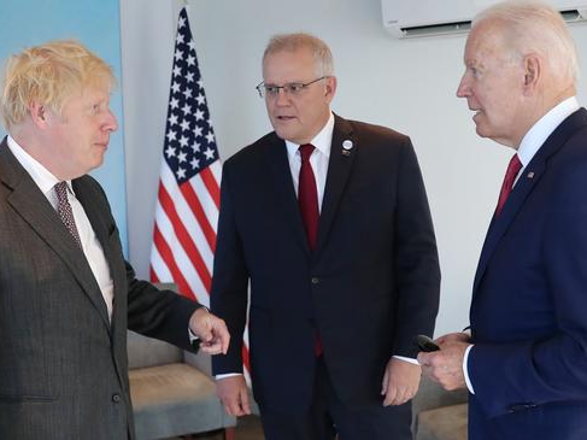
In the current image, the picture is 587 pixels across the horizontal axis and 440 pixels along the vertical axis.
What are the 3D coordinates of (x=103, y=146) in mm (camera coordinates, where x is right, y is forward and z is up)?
(-443, 1930, 171)

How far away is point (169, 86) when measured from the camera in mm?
5078

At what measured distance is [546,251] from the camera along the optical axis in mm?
1600

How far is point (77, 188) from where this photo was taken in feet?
6.78

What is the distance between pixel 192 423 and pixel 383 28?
2.23m

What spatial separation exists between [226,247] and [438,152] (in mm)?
1910

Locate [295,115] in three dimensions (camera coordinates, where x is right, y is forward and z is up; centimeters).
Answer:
(1, 247, 31)

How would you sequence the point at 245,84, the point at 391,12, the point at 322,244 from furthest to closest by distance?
the point at 245,84 > the point at 391,12 > the point at 322,244

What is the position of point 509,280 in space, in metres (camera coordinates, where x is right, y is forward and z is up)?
(0.44, 1.69, -0.12)

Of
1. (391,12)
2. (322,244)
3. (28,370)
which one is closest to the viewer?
(28,370)

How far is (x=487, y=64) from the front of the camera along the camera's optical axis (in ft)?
5.71

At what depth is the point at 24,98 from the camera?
1.78 metres

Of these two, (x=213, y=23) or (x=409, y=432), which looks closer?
(x=409, y=432)

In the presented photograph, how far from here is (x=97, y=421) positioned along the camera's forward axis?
1.86m

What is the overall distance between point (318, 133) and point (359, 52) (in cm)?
201

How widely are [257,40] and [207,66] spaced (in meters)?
0.40

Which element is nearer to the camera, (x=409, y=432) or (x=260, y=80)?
(x=409, y=432)

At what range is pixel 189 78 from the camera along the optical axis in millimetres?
4696

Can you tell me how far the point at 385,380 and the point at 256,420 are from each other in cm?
265

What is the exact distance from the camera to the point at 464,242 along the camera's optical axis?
4.20 m

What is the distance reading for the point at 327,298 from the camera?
2.40 metres

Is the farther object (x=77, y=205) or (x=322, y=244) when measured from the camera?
(x=322, y=244)

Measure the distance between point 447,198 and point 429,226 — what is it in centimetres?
179
